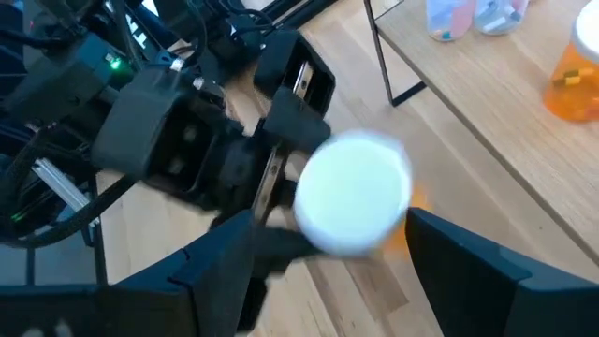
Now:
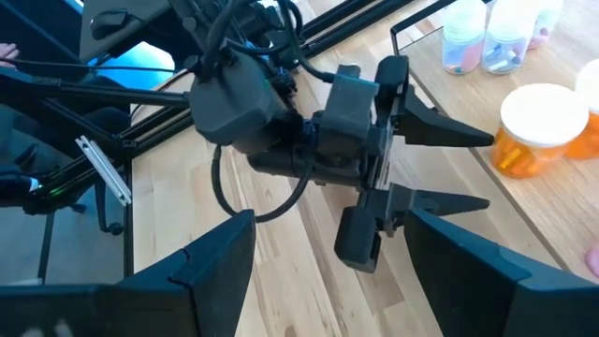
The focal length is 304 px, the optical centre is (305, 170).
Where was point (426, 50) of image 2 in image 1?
[407, 15]
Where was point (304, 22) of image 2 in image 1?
[268, 3]
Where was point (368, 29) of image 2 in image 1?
[339, 3]
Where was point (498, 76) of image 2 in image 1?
[495, 37]
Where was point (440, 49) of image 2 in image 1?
[423, 12]
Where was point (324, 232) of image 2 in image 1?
hidden
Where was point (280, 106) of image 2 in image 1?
moved
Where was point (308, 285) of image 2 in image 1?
[301, 296]
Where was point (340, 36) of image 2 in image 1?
[308, 13]
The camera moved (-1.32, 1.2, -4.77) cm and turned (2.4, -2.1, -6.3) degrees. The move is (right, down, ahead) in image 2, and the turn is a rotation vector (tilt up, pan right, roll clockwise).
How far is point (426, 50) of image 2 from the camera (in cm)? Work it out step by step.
Match in image 1: (407, 15)
Lens distortion: small
Without the rotation = (407, 15) rotated by (-2.4, 2.1, 6.3) degrees = (433, 41)
Shift in y = 41 − 50 = -9 px, too small to triangulate
Depth ≈ 32.0 cm
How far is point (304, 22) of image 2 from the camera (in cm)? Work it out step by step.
Match in image 1: (268, 3)
Lens distortion: small
Without the rotation = (268, 3) rotated by (-2.4, 2.1, 6.3) degrees = (297, 17)
Shift in x = 297 − 304 = -7 px, too small to triangulate
Depth ≈ 61.7 cm
